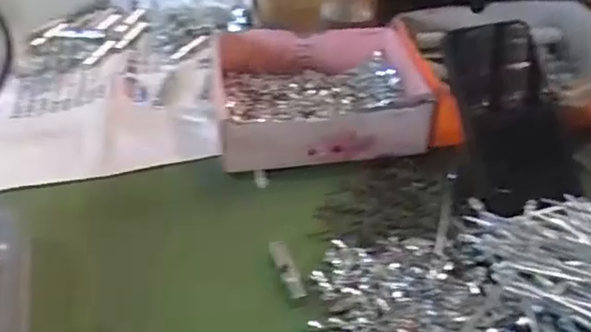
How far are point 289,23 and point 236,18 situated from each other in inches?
2.43

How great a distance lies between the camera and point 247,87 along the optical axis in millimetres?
539

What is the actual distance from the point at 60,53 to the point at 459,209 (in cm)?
44.2

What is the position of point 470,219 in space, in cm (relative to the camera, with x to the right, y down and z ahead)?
(12.7, 3.9, 42.6)

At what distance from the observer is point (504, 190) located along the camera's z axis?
485mm

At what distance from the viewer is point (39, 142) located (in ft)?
1.691

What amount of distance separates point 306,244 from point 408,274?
0.076 meters

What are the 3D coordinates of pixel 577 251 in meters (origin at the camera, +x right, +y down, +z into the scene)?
(0.188, 0.057, 0.392)

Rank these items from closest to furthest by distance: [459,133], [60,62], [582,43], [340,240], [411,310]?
[411,310] → [340,240] → [459,133] → [582,43] → [60,62]

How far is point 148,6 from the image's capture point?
2.269ft

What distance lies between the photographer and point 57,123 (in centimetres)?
54.1

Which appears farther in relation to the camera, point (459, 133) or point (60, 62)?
point (60, 62)

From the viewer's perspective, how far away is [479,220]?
1.388ft

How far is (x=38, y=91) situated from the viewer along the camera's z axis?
58.1 centimetres

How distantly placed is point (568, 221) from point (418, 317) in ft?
0.435

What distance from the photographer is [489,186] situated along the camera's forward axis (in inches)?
19.42

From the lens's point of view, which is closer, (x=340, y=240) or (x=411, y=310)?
(x=411, y=310)

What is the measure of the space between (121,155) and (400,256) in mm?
256

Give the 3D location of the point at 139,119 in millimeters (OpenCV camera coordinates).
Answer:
(-146, -43, 546)

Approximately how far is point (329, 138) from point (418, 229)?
102mm

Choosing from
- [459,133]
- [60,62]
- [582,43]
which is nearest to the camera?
[459,133]

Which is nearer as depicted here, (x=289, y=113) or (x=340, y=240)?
(x=340, y=240)

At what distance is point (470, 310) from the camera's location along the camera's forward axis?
1.250 ft
